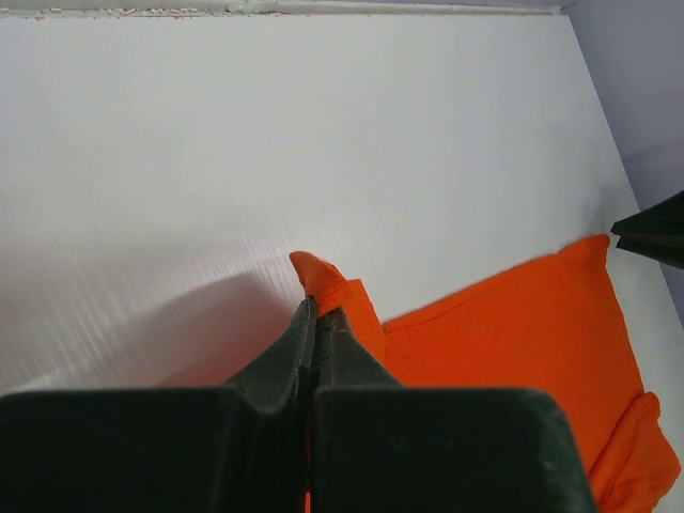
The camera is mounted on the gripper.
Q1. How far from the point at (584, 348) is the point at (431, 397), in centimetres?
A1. 50.7

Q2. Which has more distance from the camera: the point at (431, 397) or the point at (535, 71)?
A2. point at (535, 71)

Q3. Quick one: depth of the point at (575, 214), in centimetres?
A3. 51.3

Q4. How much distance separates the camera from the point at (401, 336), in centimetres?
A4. 31.4

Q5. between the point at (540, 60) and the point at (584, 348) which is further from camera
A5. point at (540, 60)

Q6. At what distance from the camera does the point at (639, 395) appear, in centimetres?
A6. 51.1

